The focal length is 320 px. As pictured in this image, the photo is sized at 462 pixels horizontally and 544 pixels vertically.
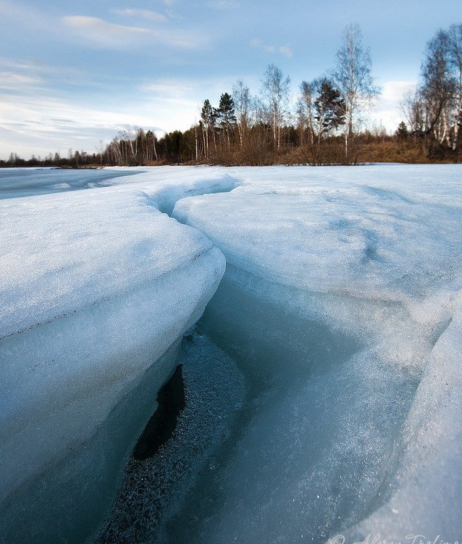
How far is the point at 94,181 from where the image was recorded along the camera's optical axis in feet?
30.1

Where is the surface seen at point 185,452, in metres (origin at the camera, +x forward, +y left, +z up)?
(1.09, 0.16, -0.62)

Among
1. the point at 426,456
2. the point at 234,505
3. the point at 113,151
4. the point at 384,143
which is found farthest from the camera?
the point at 113,151

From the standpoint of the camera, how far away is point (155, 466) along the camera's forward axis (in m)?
1.05

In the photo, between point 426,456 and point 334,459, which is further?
point 334,459

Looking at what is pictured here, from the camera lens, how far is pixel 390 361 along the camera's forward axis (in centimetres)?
115

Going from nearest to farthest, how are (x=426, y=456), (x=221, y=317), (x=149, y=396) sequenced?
(x=426, y=456) → (x=149, y=396) → (x=221, y=317)

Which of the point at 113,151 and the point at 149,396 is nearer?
the point at 149,396

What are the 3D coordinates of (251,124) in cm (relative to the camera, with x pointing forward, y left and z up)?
(2024, -130, 931)

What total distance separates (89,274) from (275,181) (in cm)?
382

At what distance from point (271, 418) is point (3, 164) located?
60451mm

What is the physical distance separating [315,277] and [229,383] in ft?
1.97

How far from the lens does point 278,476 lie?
2.96ft

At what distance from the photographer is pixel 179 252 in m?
1.31

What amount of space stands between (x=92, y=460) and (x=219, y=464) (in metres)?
0.40

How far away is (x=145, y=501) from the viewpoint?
95cm

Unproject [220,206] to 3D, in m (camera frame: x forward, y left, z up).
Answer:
(2.36, 0.08, 0.49)

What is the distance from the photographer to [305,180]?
180 inches

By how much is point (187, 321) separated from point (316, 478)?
0.70m

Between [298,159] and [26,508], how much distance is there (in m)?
12.8

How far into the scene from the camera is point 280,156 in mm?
13442

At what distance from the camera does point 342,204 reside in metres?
2.50

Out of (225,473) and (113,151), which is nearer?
(225,473)
